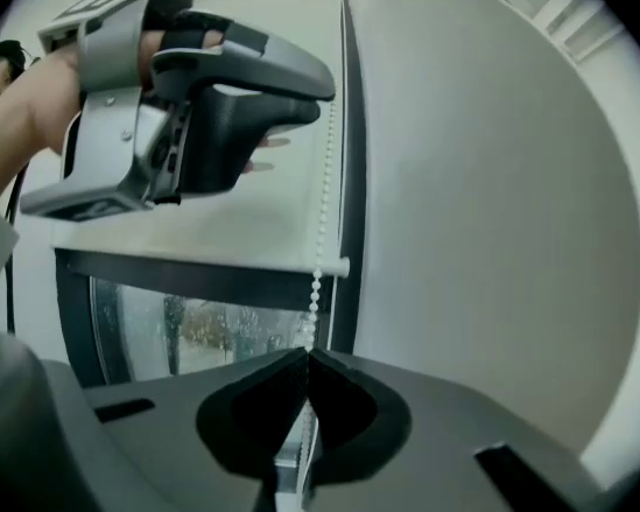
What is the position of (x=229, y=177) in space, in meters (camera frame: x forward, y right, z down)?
(0.107, -0.061, -0.054)

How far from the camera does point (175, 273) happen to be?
247mm

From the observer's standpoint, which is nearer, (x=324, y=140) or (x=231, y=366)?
(x=231, y=366)

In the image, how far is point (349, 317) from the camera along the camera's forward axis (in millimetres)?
213

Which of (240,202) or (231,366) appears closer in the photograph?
(231,366)

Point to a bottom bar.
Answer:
(216, 257)

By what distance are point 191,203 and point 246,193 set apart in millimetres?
77

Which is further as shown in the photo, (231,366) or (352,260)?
(352,260)

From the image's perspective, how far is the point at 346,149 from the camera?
0.750 feet

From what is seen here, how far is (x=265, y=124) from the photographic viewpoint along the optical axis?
0.340ft

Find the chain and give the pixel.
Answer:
(315,288)

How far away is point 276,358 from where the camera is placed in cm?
8.6

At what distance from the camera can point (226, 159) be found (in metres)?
0.101

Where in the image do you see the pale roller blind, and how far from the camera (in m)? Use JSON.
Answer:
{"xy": [204, 230], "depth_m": 0.186}

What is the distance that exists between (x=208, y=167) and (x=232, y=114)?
0.127ft

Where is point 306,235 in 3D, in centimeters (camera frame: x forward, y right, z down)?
(20.2, -1.6, -2.4)

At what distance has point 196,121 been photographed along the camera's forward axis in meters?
0.081

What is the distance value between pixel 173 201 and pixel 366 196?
8.36 inches

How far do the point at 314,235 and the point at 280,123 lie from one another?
121mm

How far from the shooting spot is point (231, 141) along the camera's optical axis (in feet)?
0.321
